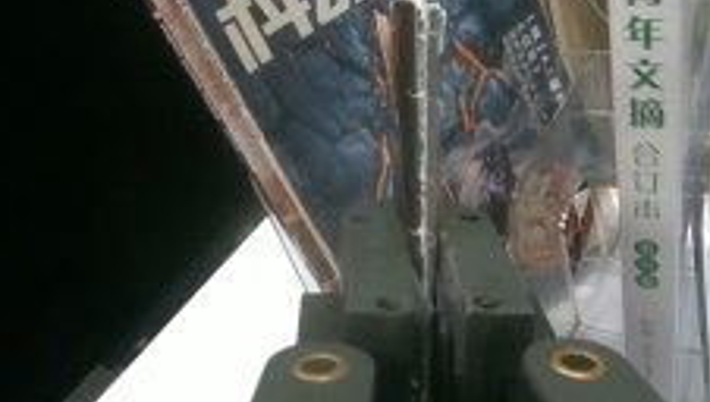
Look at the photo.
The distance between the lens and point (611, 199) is 42.5 cm.
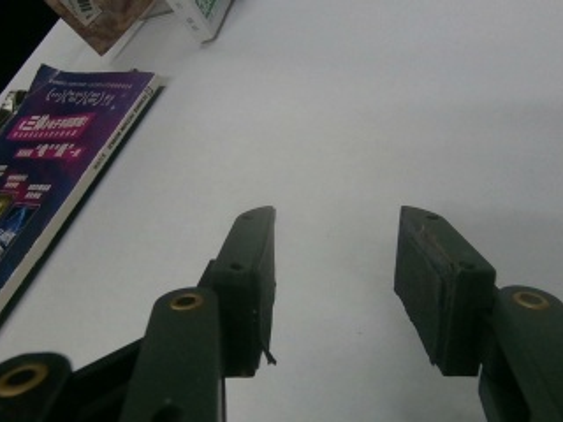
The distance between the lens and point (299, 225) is 16.6 cm.
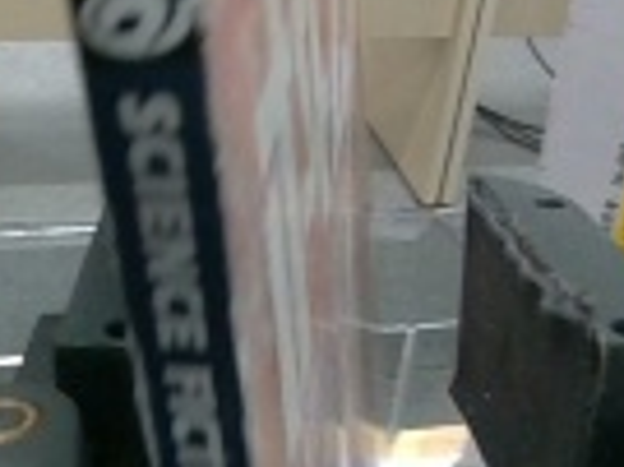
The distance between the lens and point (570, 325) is 8.2 cm.
